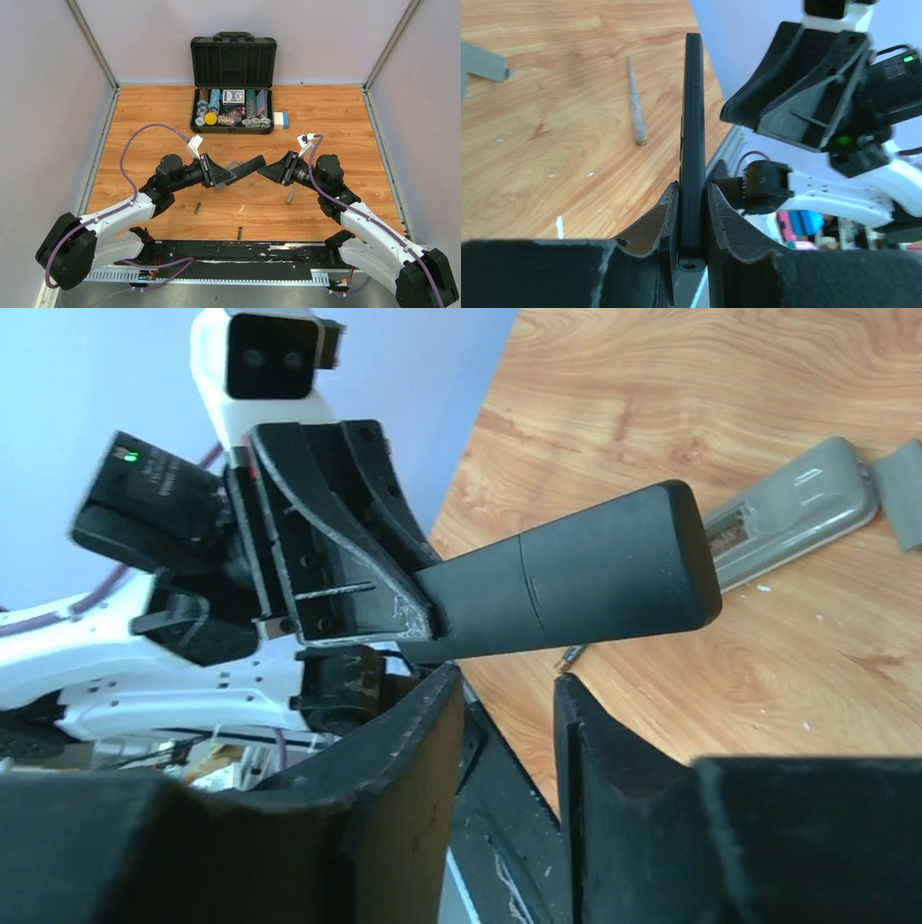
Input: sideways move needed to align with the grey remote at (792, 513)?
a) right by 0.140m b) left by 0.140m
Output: a
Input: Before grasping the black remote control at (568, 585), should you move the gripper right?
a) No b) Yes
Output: b
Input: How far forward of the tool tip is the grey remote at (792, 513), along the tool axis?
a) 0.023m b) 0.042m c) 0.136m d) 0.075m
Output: c
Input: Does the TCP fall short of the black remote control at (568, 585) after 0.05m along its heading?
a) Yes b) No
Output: b
